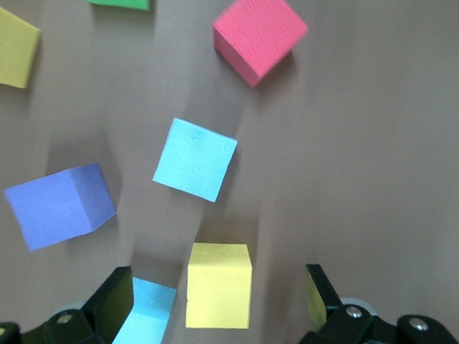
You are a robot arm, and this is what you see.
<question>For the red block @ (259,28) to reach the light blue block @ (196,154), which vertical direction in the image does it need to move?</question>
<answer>down</answer>
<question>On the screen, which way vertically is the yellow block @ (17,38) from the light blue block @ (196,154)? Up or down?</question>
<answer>up</answer>
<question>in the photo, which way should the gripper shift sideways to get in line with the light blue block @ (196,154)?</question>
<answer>left</answer>
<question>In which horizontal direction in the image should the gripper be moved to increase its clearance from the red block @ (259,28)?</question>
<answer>left</answer>
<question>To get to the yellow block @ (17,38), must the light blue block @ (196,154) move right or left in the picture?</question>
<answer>left</answer>
